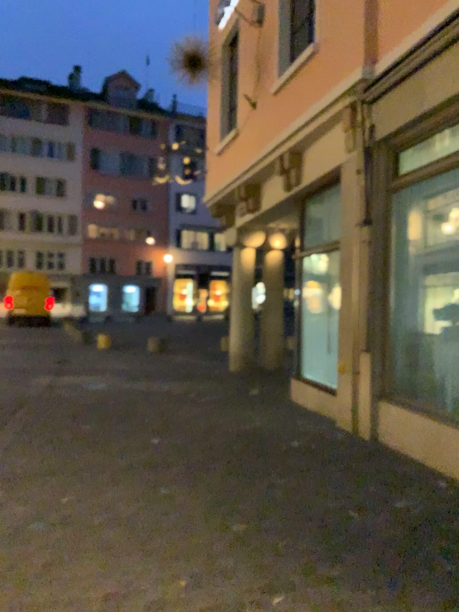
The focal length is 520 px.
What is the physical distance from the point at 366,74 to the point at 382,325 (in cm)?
237

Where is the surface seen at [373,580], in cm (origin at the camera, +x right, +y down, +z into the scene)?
(68, 133, 244)

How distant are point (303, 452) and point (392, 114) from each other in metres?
3.08

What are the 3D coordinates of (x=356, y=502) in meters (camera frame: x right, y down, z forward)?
(0.83, 1.33, 3.38)

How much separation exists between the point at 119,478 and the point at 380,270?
9.78 feet

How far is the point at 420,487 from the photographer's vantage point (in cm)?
363

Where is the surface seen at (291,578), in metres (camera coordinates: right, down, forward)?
(0.30, 1.33, 2.46)

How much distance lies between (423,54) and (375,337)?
244 centimetres

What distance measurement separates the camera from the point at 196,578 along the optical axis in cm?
246

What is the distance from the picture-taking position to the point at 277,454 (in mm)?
4508

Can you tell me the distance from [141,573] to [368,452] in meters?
2.64

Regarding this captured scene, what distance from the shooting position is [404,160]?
4.73 metres

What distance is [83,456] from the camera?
445cm

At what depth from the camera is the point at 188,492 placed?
11.8 ft

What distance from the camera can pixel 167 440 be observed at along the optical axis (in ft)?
16.4

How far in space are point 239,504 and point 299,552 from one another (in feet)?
2.36

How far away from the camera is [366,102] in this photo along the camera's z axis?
4.99m

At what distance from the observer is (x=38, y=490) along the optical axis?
3658 mm
